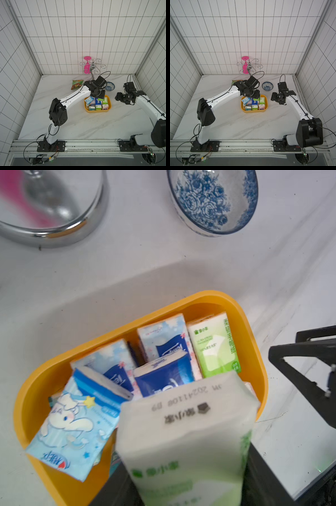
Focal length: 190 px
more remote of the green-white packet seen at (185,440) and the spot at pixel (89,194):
the spot at pixel (89,194)
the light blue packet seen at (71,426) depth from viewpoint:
16.0cm
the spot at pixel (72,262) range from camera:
22.8cm
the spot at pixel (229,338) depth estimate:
21.6cm
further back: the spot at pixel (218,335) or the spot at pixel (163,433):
the spot at pixel (218,335)
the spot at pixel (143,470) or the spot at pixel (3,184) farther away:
the spot at pixel (3,184)
